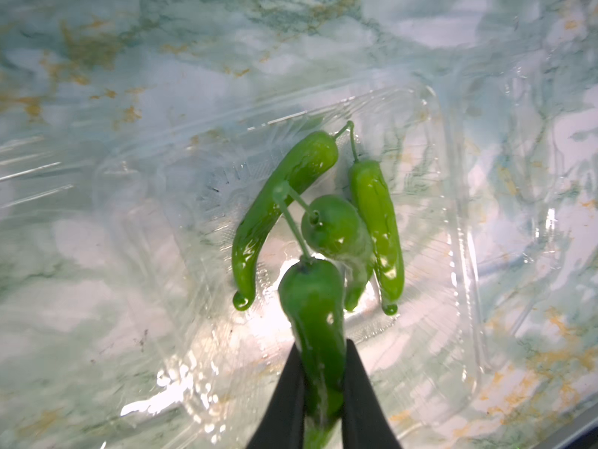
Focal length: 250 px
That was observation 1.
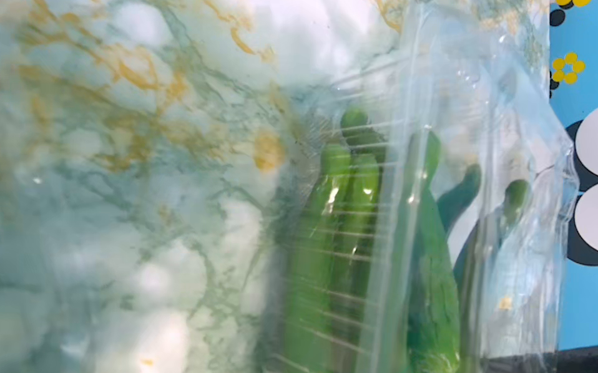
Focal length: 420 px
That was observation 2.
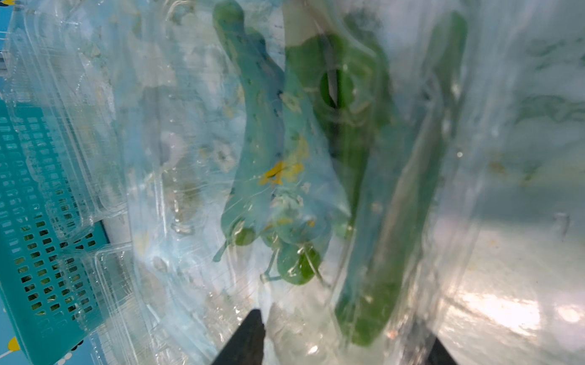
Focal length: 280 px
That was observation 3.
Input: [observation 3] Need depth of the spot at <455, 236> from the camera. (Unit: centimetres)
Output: approx. 10.9 cm
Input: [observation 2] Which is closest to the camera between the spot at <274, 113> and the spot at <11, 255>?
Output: the spot at <11, 255>
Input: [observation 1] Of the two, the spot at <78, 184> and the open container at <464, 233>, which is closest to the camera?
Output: the spot at <78, 184>
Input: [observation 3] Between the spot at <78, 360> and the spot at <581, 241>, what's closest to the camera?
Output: the spot at <581, 241>
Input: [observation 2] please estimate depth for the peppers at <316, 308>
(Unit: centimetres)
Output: approx. 14.5 cm
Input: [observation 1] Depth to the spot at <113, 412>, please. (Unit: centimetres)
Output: approx. 15.1 cm
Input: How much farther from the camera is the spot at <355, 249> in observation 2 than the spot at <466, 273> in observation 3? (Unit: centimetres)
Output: 3.3 cm
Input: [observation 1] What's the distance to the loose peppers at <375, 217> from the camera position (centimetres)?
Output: approx. 14.3 cm
